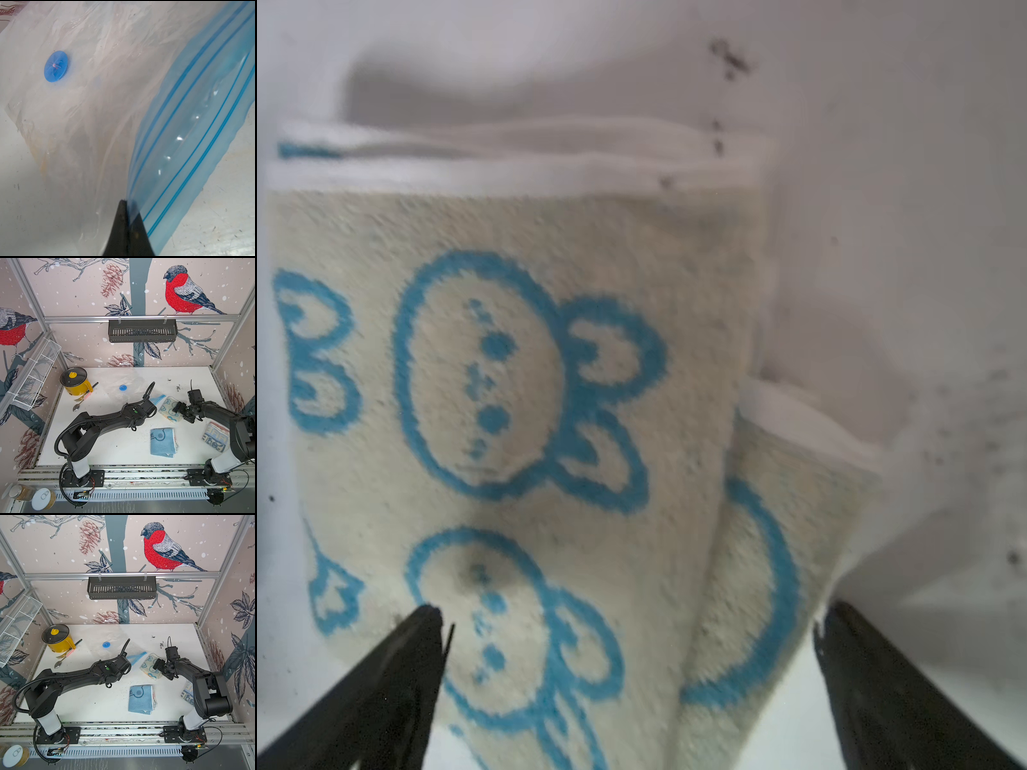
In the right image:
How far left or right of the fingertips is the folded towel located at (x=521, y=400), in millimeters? 25 millimeters to the left
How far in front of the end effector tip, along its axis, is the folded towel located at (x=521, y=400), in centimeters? 2.0 centimeters
